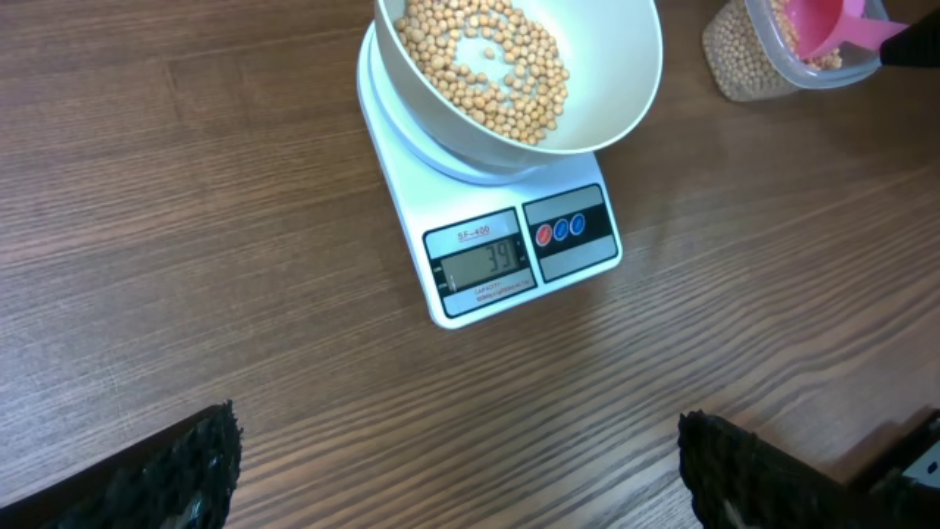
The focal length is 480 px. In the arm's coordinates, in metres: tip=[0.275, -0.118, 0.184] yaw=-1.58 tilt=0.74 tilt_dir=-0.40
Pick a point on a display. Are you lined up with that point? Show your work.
Display: pixel (491, 259)
Spot straight below the gripper: (358, 391)
Offset right in the picture ≈ 0.076 m
Offset up in the picture ≈ 0.082 m
Picture right, in the arm's axes = (cos(yaw), sin(yaw)) = (cos(-1.58), sin(-1.58)) = (-0.009, -1.000)
Picture up, in the arm's axes = (-sin(yaw), cos(yaw)) = (1.000, -0.009)
Move = offset right * picture right + offset up * picture up = 0.076 * (-0.009, -1.000) + 0.082 * (1.000, -0.009) = (0.081, -0.077) m
Goal = tip + move = (0.275, -0.118) + (0.081, -0.077) = (0.356, -0.195) m
Distance to move = sqrt(0.081^2 + (-0.077)^2) = 0.112 m
Lined up (within 0.02 m)? 0.112 >= 0.02, so no
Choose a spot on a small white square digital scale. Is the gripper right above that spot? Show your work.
Small white square digital scale: pixel (514, 240)
Spot straight below the gripper: (358, 391)
Offset right in the picture ≈ 0.092 m
Offset up in the picture ≈ 0.096 m
Picture right, in the arm's axes = (cos(yaw), sin(yaw)) = (cos(-1.58), sin(-1.58)) = (-0.009, -1.000)
Picture up, in the arm's axes = (-sin(yaw), cos(yaw)) = (1.000, -0.009)
Move = offset right * picture right + offset up * picture up = 0.092 * (-0.009, -1.000) + 0.096 * (1.000, -0.009) = (0.095, -0.093) m
Goal = tip + move = (0.275, -0.118) + (0.095, -0.093) = (0.370, -0.211) m
Distance to move = sqrt(0.095^2 + (-0.093)^2) = 0.133 m
Lined up (within 0.02 m)? 0.133 >= 0.02, so no
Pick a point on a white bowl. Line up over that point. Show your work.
White bowl: pixel (605, 30)
Spot straight below the gripper: (358, 391)
Offset right in the picture ≈ 0.133 m
Offset up in the picture ≈ 0.225 m
Picture right, in the arm's axes = (cos(yaw), sin(yaw)) = (cos(-1.58), sin(-1.58)) = (-0.009, -1.000)
Picture up, in the arm's axes = (-sin(yaw), cos(yaw)) = (1.000, -0.009)
Move = offset right * picture right + offset up * picture up = 0.133 * (-0.009, -1.000) + 0.225 * (1.000, -0.009) = (0.224, -0.135) m
Goal = tip + move = (0.275, -0.118) + (0.224, -0.135) = (0.499, -0.253) m
Distance to move = sqrt(0.224^2 + (-0.135)^2) = 0.262 m
Lined up before moving (within 0.02 m)? 0.262 >= 0.02, so no
